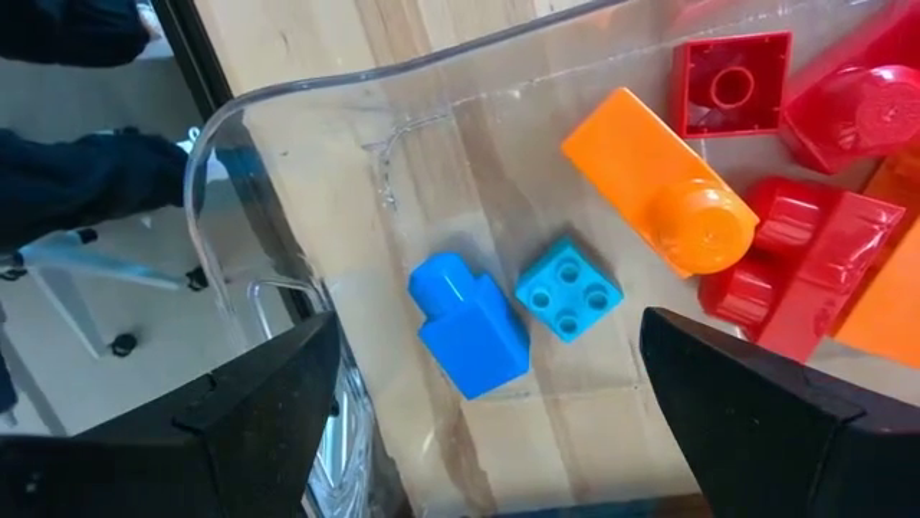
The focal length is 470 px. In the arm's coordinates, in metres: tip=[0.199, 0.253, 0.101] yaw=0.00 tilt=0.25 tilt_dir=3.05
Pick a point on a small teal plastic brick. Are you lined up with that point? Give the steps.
Small teal plastic brick: pixel (564, 289)
Where the gripper would land: (542, 219)
Gap right in the picture ≈ 0.012 m
Gap up in the picture ≈ -0.023 m
Picture right, in the arm's axes = (cos(yaw), sin(yaw)) = (cos(0.00), sin(0.00)) = (1.000, 0.000)
Picture up, in the arm's axes = (-sin(yaw), cos(yaw)) = (0.000, 1.000)
Move = gap right × picture right + gap up × picture up = 0.012 × (1.000, 0.000) + (-0.023) × (0.000, 1.000) = (0.012, -0.023) m
Goal = tip + move = (0.199, 0.253) + (0.012, -0.023) = (0.211, 0.230) m
Distance to move = √(0.012² + (-0.023)²) = 0.026 m
Lined up (within 0.02 m)? 0.026 ≥ 0.02, so no
